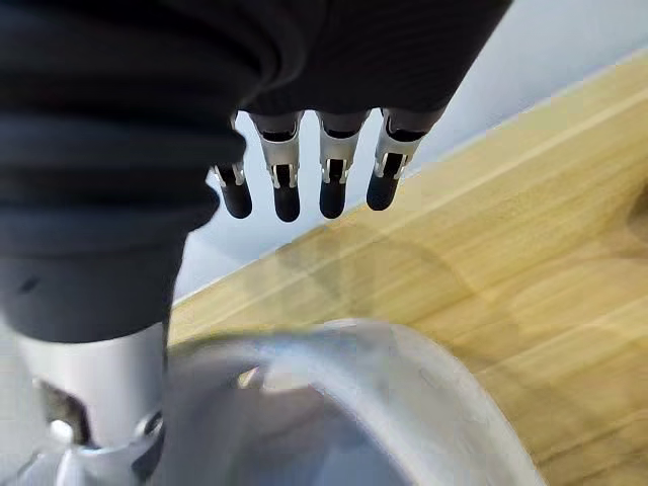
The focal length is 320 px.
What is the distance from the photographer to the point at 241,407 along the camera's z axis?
0.484 feet

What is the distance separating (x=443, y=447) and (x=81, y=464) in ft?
0.297

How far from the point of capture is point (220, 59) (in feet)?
0.155

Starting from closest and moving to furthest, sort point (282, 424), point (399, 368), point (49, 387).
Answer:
point (49, 387) < point (399, 368) < point (282, 424)

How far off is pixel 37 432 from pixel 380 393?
197 mm

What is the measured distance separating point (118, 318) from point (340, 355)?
60 mm

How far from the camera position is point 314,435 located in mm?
161

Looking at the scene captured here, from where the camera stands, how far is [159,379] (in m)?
0.073

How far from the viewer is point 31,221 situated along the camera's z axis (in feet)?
0.149

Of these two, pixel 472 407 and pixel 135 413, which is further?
pixel 472 407

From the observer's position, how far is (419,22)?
0.058 meters

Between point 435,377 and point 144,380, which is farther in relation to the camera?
point 435,377

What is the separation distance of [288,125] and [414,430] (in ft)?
0.358

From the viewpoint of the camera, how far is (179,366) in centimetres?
10.4

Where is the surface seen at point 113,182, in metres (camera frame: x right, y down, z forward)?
(-0.029, -0.011, 0.048)

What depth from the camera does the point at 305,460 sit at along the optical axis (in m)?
0.157

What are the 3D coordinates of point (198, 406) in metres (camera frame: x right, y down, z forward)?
(-0.043, 0.057, 0.125)
